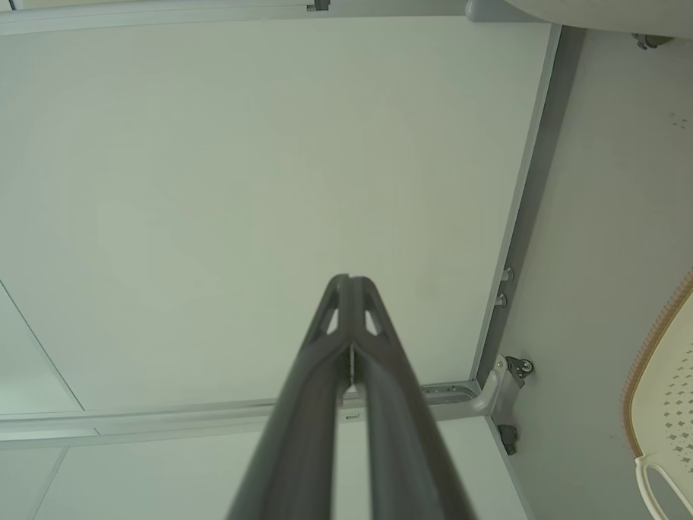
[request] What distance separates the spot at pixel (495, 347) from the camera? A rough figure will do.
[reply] 110 cm
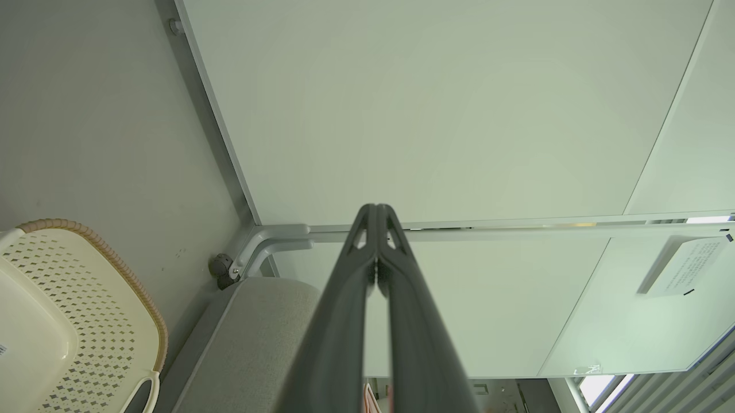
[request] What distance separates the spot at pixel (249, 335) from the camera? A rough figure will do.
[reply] 60 cm
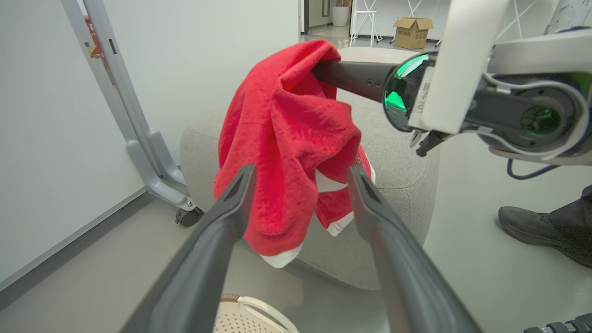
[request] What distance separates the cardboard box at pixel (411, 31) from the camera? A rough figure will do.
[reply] 275 cm
